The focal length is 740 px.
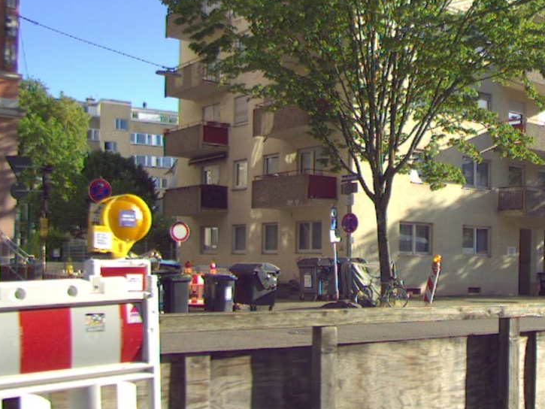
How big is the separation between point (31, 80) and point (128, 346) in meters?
67.4

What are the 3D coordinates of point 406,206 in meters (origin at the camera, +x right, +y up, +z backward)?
(5.27, -0.07, -28.51)

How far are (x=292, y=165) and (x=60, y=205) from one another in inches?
1626

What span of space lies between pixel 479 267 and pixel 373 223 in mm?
6357

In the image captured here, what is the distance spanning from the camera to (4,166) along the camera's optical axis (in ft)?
65.5

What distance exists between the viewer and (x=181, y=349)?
11.3 feet

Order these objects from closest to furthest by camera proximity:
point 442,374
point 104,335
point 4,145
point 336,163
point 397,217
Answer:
point 104,335
point 442,374
point 4,145
point 336,163
point 397,217

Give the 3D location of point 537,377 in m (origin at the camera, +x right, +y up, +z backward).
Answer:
(1.80, -1.12, -4.79)

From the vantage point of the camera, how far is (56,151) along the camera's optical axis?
203 ft

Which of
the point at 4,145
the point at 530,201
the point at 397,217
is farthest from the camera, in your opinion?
the point at 530,201

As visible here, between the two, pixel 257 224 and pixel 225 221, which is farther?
pixel 225 221

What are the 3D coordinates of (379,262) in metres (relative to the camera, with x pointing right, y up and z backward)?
(3.29, -1.71, -22.20)

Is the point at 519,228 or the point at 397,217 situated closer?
the point at 397,217

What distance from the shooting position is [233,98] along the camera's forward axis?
113ft

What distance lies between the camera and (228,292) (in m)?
21.4

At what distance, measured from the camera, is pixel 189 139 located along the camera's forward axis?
34.3m

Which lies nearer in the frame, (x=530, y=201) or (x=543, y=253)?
(x=530, y=201)

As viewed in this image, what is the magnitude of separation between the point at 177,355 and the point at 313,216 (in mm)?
25667

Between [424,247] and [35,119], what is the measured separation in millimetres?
40844

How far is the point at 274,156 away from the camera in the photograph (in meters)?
31.5

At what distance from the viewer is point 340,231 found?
27188mm

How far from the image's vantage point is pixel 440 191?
29.6 metres

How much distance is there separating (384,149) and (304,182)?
4010 mm
